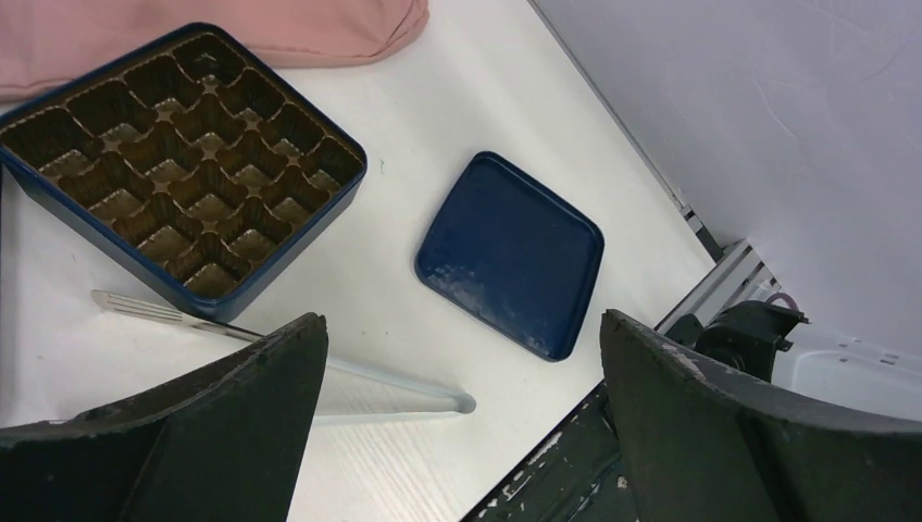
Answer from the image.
Tell me: right or left, which direction moves the gripper toward the lid? Return JSON.

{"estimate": "right"}

left or right: which way does the pink cloth located at column 62, row 35 go to reach the lid? Return JSON.

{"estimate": "right"}

